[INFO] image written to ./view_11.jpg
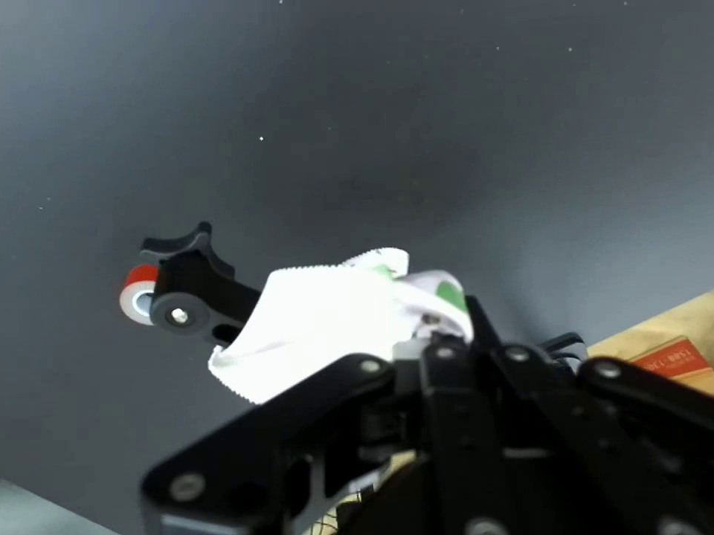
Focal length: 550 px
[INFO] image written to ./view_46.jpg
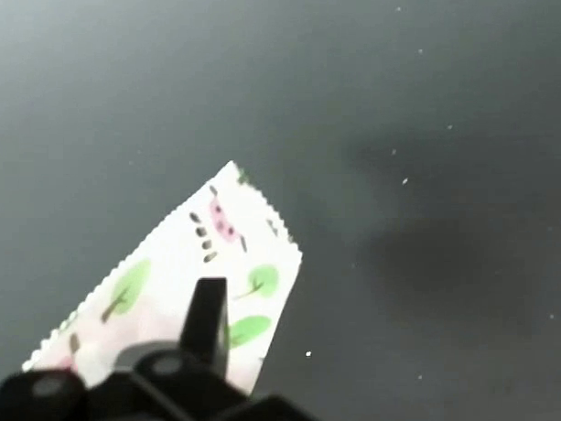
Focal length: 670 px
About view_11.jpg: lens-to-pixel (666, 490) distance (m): 0.077
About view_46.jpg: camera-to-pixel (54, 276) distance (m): 0.348
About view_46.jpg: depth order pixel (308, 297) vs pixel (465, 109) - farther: pixel (308, 297)
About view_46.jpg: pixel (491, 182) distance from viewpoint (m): 0.273
